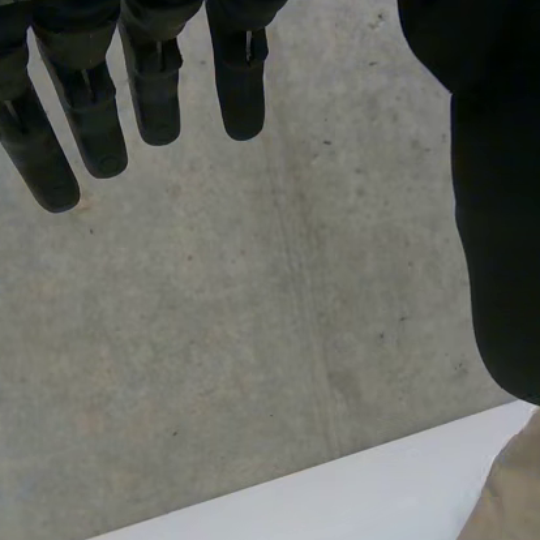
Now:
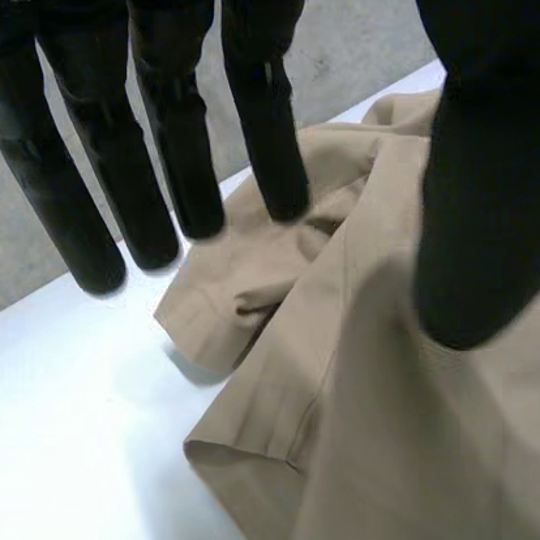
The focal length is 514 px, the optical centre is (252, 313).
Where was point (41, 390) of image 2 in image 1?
out of view
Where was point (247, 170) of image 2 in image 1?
[368, 452]
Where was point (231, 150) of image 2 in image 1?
[357, 430]
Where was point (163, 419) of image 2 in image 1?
out of view
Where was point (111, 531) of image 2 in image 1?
out of view
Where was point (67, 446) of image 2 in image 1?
out of view
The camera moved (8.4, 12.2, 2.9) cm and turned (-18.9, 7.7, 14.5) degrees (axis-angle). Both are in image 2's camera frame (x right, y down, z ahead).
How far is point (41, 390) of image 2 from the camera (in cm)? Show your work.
In image 1: out of view, so can't triangulate
Estimated depth: about 39.8 cm
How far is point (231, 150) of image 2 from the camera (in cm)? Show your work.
In image 1: (357, 430)
Lens distortion: small
Without the rotation = (357, 430) rotated by (18.9, -7.7, -14.5) degrees = (290, 239)
Shift in y = 239 - 150 = 89 px
Pixels from centre = 239 - 313 = -74 px
Depth = (focal length * move down - pixels from centre * move ahead) / shift = (514 * 12.2 - (-74) * 2.9) / 89 = (6270.8 - (-214.6)) / 89 = 6485.4 / 89 = 72.9 cm
